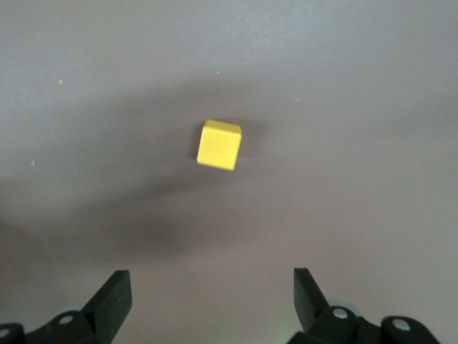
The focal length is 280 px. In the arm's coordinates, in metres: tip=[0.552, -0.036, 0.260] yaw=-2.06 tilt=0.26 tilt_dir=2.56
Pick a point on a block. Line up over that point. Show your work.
Block: at (220, 145)
Where the gripper would land: (225, 155)
Offset right in the image ~ -0.007 m
Offset up in the image ~ 0.013 m
Image right, in the arm's axes = (cos(yaw), sin(yaw)) = (cos(-2.06), sin(-2.06)) = (-0.470, -0.883)
Image up, in the arm's axes = (-sin(yaw), cos(yaw)) = (0.883, -0.470)
Move = offset right * image right + offset up * image up = -0.007 * (-0.470, -0.883) + 0.013 * (0.883, -0.470) = (0.015, 0.000) m
New position = tip + move = (0.552, -0.036) + (0.015, 0.000) = (0.567, -0.036) m
Distance to move = sqrt(0.015**2 + 0.000**2) = 0.015 m
Lined up before moving (within 0.02 m)? 0.015 < 0.02, so yes
